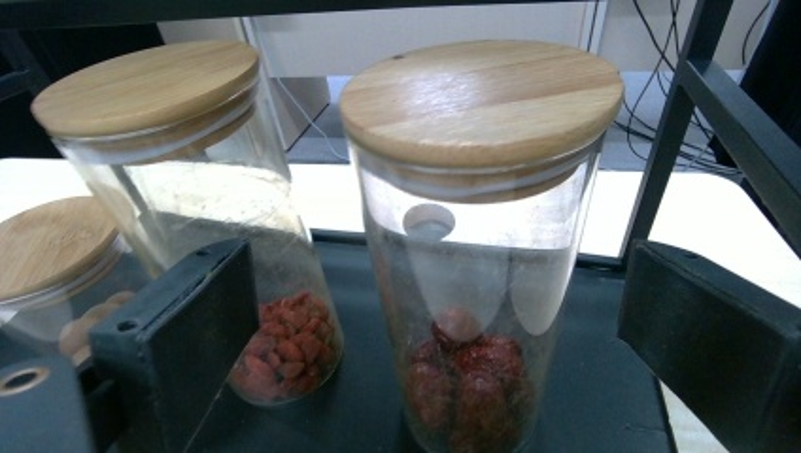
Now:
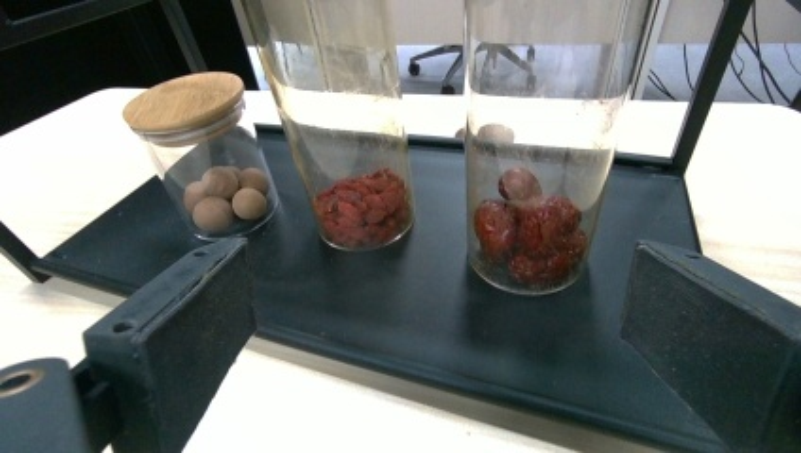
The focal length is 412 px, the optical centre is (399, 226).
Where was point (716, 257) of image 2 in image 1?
hidden
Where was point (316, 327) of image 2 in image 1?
out of view
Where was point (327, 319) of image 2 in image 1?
out of view
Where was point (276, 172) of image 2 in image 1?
hidden
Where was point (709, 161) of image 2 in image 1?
hidden
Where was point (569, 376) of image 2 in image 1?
out of view
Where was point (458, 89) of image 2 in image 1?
hidden
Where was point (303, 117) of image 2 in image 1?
hidden
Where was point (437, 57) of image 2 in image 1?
hidden
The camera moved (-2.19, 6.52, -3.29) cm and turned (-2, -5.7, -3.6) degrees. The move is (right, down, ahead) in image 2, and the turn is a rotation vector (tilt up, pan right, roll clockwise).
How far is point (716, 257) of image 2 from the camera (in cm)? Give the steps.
Same point in image 1: hidden, so can't triangulate
Depth by eye ≈ 22.5 cm
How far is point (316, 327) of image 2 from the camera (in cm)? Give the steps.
Same point in image 1: out of view, so can't triangulate
Depth by eye ≈ 21.0 cm
